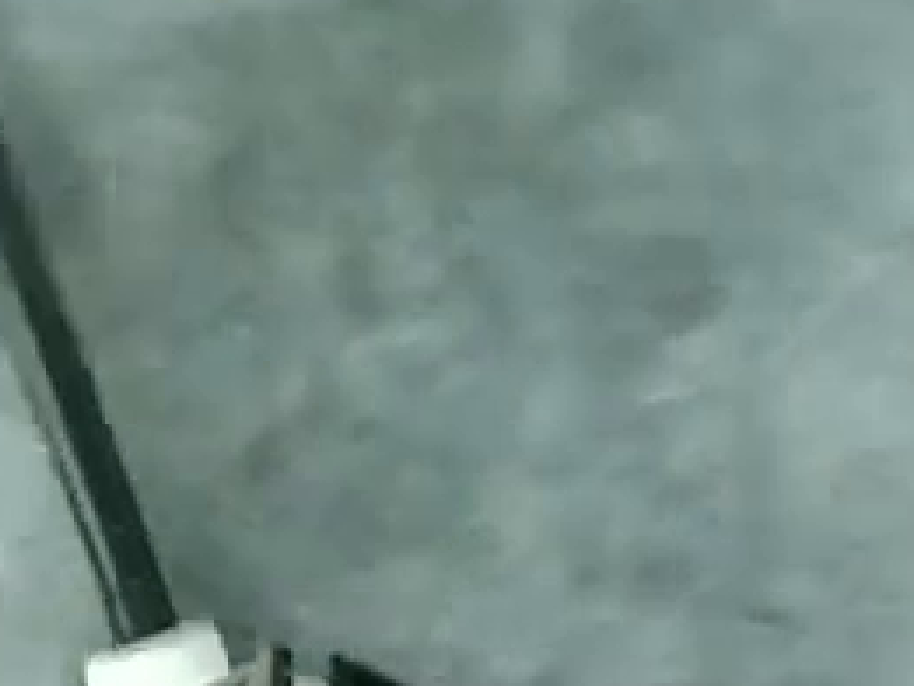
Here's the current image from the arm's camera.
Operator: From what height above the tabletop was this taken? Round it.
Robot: 5 in
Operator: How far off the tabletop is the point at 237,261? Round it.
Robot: 0 in
